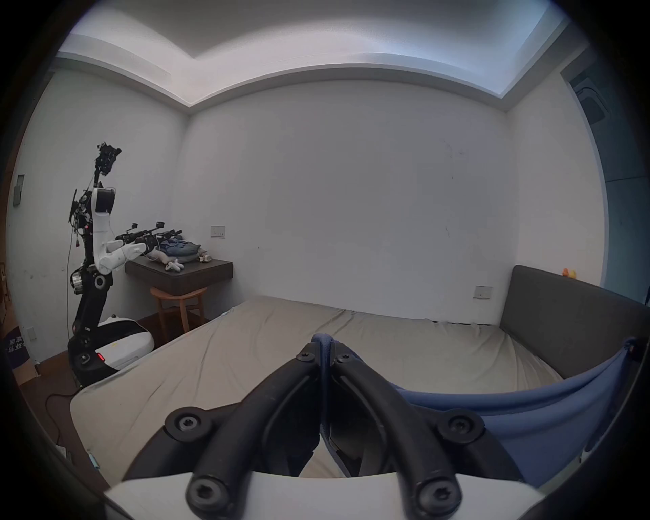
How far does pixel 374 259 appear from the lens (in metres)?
1.265

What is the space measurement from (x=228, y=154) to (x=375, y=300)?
170.1 centimetres

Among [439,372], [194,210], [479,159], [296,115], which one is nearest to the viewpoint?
[439,372]

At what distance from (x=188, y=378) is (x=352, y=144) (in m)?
1.579

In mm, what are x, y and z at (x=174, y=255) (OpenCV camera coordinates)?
(-1118, -43, 1142)

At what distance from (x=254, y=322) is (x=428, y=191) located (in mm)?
1379

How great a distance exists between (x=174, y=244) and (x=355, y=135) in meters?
1.595

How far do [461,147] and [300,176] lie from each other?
1.224m

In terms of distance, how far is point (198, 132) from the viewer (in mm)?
1419

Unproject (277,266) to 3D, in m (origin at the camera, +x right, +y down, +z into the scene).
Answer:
(-0.363, 0.043, 1.417)

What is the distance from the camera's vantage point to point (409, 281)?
1233 millimetres

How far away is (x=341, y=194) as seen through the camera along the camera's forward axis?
1253 millimetres

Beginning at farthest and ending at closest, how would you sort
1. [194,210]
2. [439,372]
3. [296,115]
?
[194,210], [296,115], [439,372]

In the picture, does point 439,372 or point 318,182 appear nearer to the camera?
point 439,372

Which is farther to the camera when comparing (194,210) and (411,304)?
(194,210)

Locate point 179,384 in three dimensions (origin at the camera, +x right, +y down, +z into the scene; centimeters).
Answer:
(-51.2, 43.4, 45.2)

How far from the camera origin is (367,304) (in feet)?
4.306

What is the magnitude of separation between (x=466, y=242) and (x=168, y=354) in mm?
1810

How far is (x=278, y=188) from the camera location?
133.5cm

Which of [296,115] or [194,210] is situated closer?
[296,115]

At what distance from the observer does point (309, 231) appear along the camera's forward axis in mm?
1330

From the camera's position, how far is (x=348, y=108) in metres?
1.150

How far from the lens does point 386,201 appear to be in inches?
47.22
